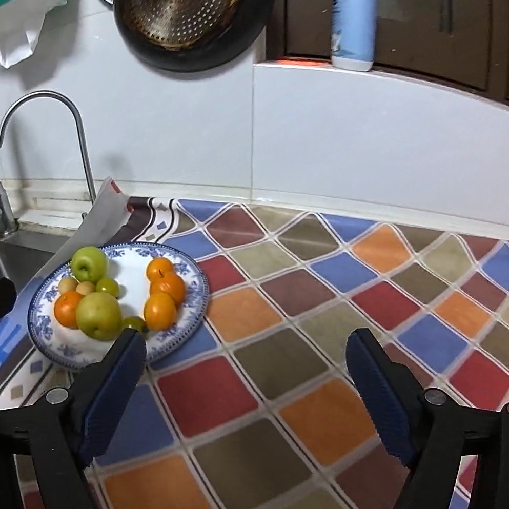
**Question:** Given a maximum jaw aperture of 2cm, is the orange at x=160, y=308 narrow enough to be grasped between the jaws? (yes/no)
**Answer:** No.

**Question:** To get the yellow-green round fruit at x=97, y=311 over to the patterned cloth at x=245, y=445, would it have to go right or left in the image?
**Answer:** Right.

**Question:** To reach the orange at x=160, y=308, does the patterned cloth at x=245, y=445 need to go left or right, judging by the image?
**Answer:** Left.

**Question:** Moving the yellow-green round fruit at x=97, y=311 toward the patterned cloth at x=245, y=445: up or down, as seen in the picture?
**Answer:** Down.

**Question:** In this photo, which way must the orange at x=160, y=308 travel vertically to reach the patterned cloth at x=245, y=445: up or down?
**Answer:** Down.

